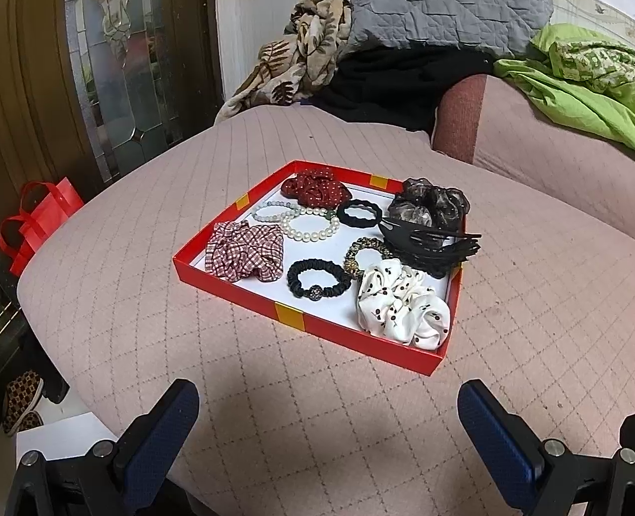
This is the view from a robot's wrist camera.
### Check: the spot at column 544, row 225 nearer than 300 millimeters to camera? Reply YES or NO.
NO

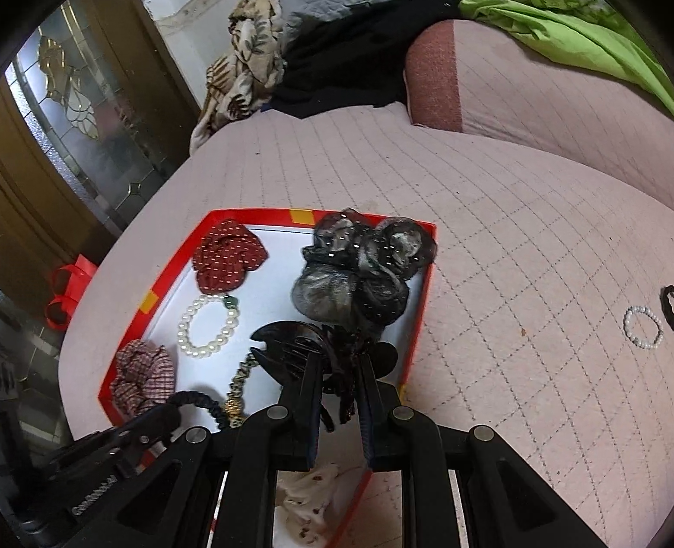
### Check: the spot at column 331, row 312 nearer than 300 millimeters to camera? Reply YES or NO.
YES

